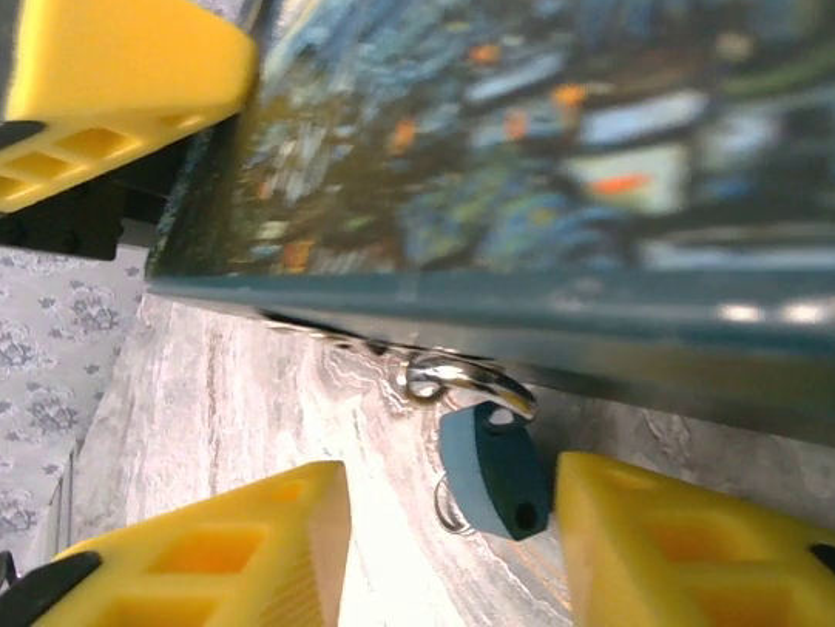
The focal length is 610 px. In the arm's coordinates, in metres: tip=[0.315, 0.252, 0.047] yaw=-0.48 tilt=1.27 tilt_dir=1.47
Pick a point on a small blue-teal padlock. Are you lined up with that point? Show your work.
Small blue-teal padlock: at (491, 470)
Spot straight below the gripper: (593, 517)
Offset right in the picture ≈ -0.004 m
Offset up in the picture ≈ 0.006 m
Picture right, in the arm's axes = (cos(yaw), sin(yaw)) = (cos(-0.48), sin(-0.48)) = (0.887, -0.462)
Picture up, in the arm's axes = (-sin(yaw), cos(yaw)) = (0.462, 0.887)
Move = offset right × picture right + offset up × picture up = -0.004 × (0.887, -0.462) + 0.006 × (0.462, 0.887) = (-0.001, 0.007) m
Target = tip + move = (0.315, 0.252) + (-0.001, 0.007) = (0.314, 0.259) m
Length of the move = √((-0.001)² + 0.007²) = 0.007 m
Lined up (within 0.02 m)? 0.007 < 0.02, so yes
